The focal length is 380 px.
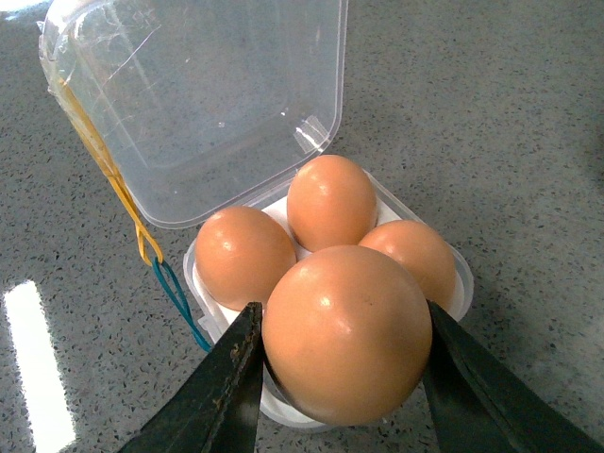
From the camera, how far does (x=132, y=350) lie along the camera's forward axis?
7.30 inches

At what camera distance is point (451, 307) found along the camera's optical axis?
5.61 inches

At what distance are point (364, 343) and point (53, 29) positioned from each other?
113 millimetres

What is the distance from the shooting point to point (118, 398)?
172 mm

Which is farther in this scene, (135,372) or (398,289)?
(135,372)

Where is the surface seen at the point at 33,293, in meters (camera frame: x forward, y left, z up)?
(0.211, 0.153, -0.036)

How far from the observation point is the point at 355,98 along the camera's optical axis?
29.3 cm

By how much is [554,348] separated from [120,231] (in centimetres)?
24.1

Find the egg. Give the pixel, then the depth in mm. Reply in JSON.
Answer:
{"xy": [347, 333], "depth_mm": 76}

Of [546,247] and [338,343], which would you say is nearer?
[338,343]

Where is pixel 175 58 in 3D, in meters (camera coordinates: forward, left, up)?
(0.145, 0.050, 0.067)

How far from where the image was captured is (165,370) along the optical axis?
0.178 metres

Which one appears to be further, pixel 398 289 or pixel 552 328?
pixel 552 328

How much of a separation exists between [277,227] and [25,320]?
0.154 metres

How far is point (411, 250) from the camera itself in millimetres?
136

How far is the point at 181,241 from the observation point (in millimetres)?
224

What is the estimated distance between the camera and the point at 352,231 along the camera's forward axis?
0.163 m

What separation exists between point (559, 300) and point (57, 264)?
0.274 metres
